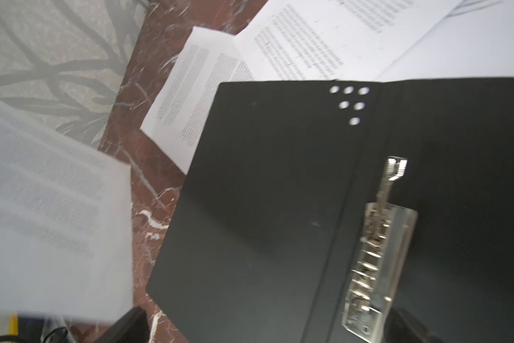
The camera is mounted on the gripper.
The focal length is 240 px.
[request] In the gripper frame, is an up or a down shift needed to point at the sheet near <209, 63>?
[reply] up
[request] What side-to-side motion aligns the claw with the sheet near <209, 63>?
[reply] left: 84 mm
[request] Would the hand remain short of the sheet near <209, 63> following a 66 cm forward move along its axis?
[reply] no
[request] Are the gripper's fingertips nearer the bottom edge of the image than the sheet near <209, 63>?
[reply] yes
